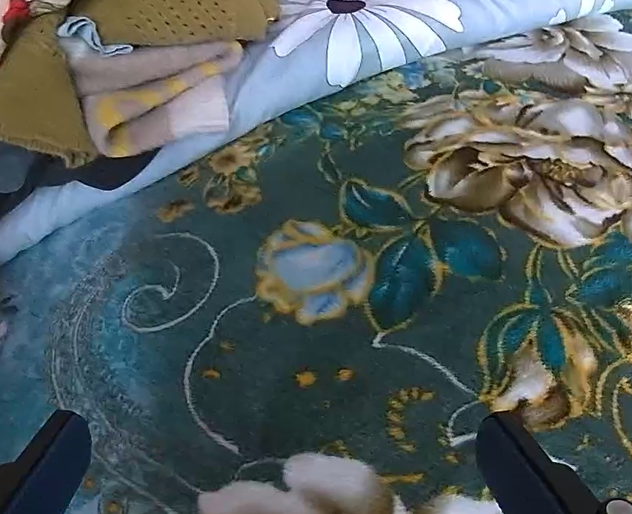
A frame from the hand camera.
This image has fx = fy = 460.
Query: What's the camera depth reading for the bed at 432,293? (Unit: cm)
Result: 23.9 centimeters
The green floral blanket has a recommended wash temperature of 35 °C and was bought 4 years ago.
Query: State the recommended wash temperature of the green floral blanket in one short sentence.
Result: The recommended wash temperature of the green floral blanket is 35 °C.
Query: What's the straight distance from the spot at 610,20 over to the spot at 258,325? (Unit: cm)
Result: 52.7 centimeters
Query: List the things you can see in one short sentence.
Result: I can see a dark green floral blanket, a light blue fabric with a daisy print, some folded clothes and two dark gripper fingers.
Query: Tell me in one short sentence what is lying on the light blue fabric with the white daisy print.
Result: Some folded clothes are lying on the light blue daisy fabric.
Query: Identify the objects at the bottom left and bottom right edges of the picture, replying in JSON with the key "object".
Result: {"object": "gripper fingers"}
